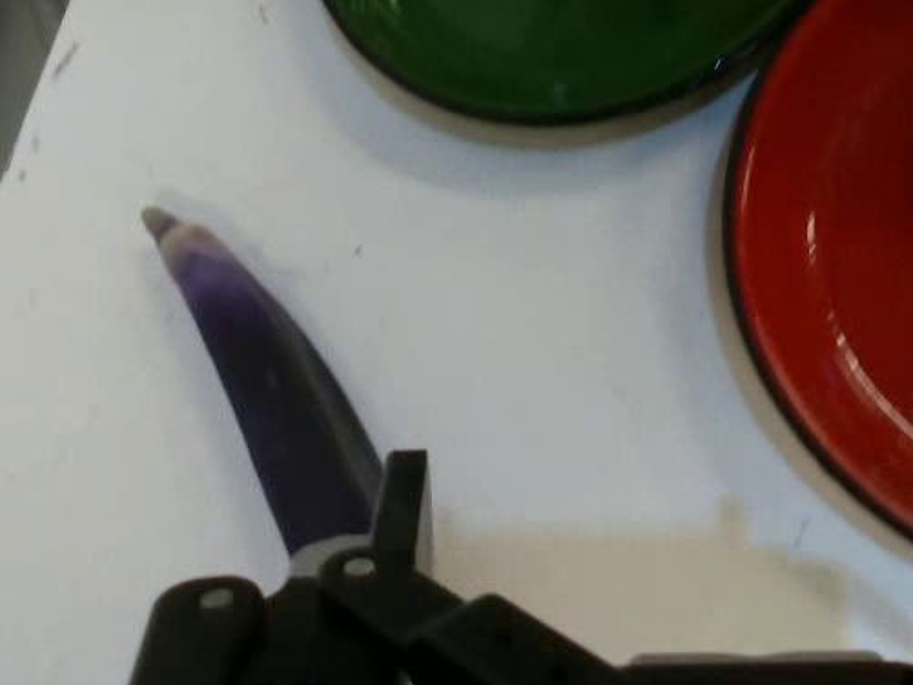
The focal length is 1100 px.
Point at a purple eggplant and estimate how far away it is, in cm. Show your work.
Position in the image: (318, 465)
Edge pixels: (225, 384), (312, 346)
Size in the image = sqrt((312 - 225)^2 + (384 - 346)^2) = 95 px
True size: about 3.6 cm
Depth = focal length * true size / size in the image = 1100 * 3.6 / 95 = 41.7 cm
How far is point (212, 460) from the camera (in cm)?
44.3
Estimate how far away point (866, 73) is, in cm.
39.4
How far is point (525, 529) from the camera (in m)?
0.404
